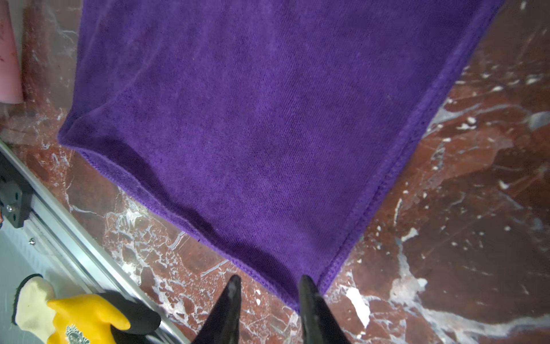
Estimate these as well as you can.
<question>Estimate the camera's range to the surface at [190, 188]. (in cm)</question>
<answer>The surface at [190, 188] sits about 16.1 centimetres away.</answer>
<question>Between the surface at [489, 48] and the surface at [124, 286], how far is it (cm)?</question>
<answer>Roughly 35.3 centimetres in a straight line.</answer>
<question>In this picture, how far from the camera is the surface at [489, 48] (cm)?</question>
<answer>Looks like 9.5 centimetres.</answer>
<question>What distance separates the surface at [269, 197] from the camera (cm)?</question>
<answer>Around 13.7 centimetres.</answer>
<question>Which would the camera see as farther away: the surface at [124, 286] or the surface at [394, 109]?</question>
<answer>The surface at [124, 286], by depth.</answer>
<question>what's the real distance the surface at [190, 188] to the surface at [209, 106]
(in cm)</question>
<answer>I get 6.4 centimetres.</answer>
